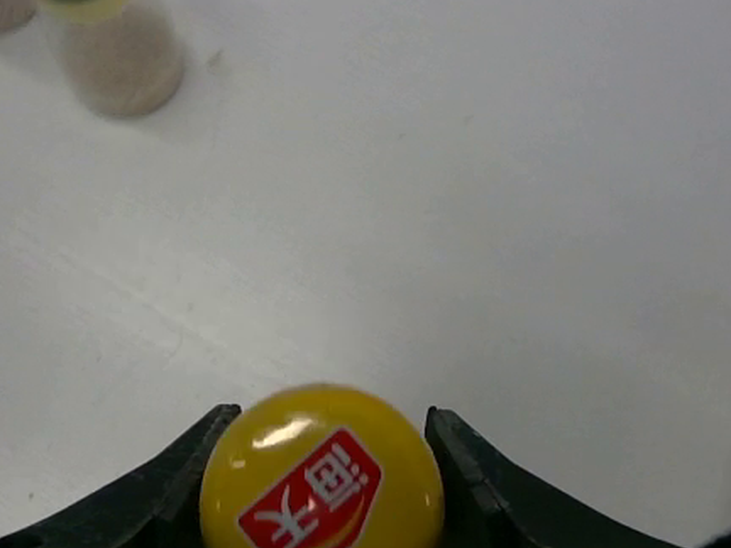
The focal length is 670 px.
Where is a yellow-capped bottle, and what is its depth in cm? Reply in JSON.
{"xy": [322, 498], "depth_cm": 9.3}
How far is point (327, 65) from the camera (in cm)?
37.9
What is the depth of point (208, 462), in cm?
10.4
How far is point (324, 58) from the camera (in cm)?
37.9
